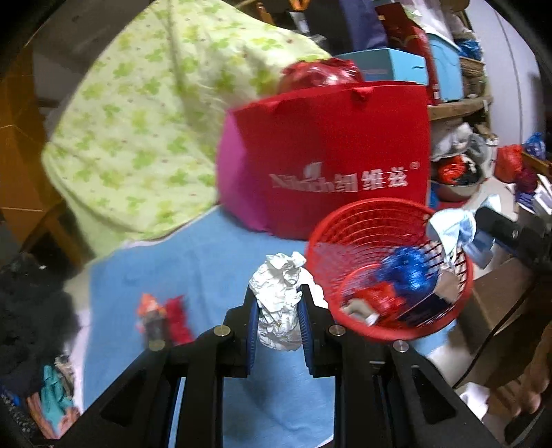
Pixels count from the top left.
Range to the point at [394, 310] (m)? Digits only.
0.260

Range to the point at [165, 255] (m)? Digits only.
0.657

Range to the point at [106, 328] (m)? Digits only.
0.460

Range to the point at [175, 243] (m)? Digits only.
0.703

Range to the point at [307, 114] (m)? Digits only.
0.256

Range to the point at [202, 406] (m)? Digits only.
0.041

